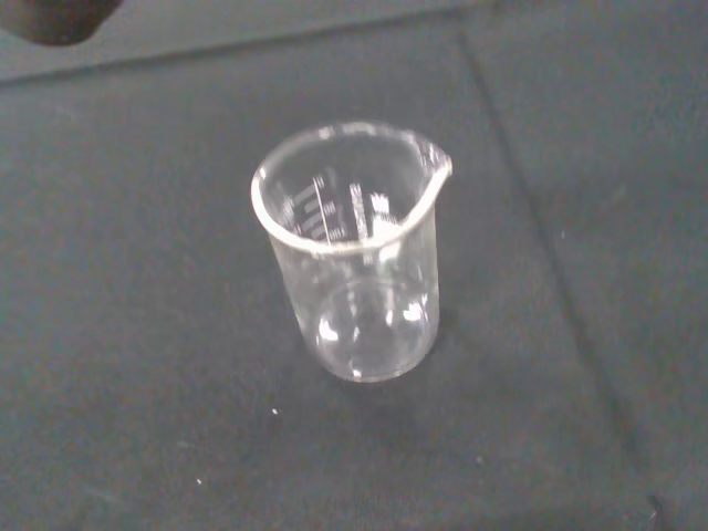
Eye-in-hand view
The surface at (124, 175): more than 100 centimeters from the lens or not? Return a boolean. False
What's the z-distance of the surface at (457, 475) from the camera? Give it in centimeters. Around 26.7 centimeters
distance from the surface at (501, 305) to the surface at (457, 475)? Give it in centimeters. Around 8.5 centimeters
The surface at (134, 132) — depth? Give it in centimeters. Around 42.6 centimeters
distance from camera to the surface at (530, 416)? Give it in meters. Around 0.279 meters
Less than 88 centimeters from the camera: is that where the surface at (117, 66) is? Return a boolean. True
